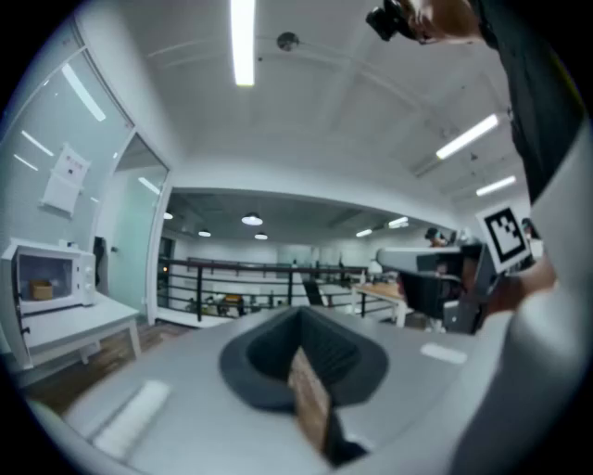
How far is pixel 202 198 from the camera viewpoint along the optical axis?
4618mm

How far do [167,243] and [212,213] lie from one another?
8.287 ft

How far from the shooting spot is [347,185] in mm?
2384

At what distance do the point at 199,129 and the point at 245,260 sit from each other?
217.25 inches

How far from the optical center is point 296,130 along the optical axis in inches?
93.90

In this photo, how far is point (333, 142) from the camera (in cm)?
252.6

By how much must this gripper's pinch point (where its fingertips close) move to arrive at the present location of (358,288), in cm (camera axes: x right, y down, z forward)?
(90.4, 72.3, 183.8)

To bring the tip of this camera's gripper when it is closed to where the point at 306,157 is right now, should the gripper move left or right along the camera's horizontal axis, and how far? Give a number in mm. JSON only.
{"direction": "right", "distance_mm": 144}

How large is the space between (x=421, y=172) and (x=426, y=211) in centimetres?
108.5

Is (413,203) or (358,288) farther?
(413,203)

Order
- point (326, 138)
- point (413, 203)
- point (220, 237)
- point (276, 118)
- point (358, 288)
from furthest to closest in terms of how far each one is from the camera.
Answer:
point (220, 237) > point (413, 203) > point (326, 138) > point (276, 118) > point (358, 288)

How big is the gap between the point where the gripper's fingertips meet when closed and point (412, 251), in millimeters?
127

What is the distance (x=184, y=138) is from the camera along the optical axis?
1684mm

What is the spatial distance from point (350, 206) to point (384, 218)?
16.920 ft

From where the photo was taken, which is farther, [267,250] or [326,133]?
[267,250]

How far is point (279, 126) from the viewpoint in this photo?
2.316m

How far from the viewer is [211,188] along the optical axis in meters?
1.903

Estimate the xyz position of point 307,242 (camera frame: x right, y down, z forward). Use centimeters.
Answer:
(49.3, 25.8, 730.0)

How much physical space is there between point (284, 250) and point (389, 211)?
17.632 feet

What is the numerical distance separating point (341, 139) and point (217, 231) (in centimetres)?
641.0

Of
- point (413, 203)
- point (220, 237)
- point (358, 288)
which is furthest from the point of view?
point (220, 237)

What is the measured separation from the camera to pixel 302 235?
731.3 centimetres

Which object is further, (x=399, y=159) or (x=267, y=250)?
(x=267, y=250)

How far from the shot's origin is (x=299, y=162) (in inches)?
88.62

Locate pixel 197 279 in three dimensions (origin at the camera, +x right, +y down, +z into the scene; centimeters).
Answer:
(-142.3, 59.9, 169.9)

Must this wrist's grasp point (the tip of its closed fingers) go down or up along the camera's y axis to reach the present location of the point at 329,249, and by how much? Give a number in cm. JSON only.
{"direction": "down", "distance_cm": 57.2}

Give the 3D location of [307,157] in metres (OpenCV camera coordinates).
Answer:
(0.169, -1.451, 2.309)
